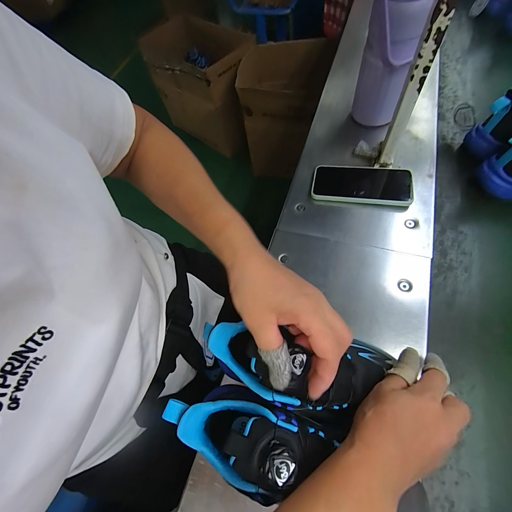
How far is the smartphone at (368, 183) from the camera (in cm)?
43.6
